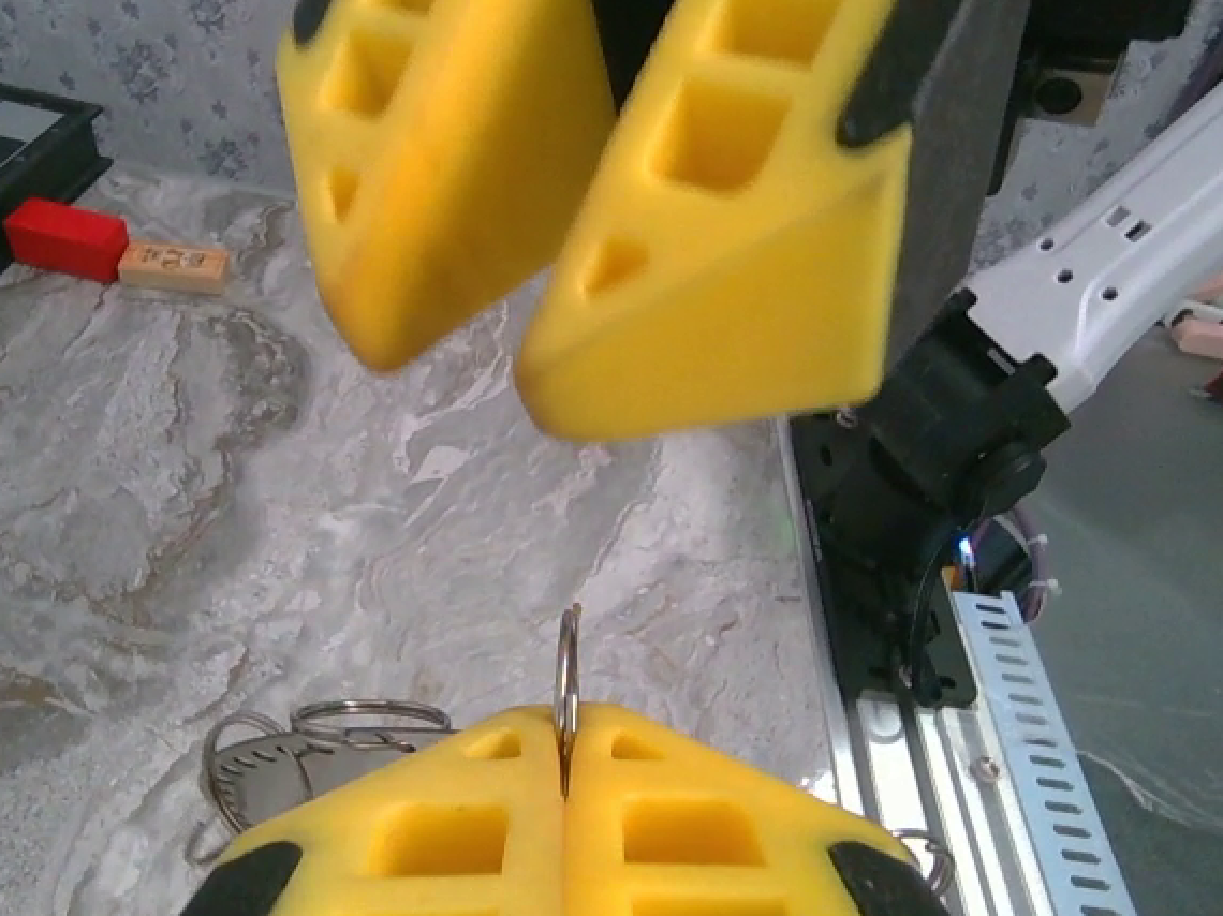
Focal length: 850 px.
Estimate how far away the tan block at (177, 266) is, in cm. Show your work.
Physical size ≈ 6.2 cm
Edges: (121, 261), (226, 272)
Size in the image = sqrt((226 - 121)^2 + (272 - 261)^2) = 106 px
Depth = focal length * physical size / size in the image = 850 * 6.2 / 106 = 49.7 cm
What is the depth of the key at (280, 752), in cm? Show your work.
Physical size ≈ 7.9 cm
Edges: (205, 787), (394, 700)
Size in the image = sqrt((394 - 205)^2 + (787 - 700)^2) = 208 px
Depth = focal length * physical size / size in the image = 850 * 7.9 / 208 = 32.3 cm
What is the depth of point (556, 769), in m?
0.075
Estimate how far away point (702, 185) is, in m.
0.085
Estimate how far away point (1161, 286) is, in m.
0.341
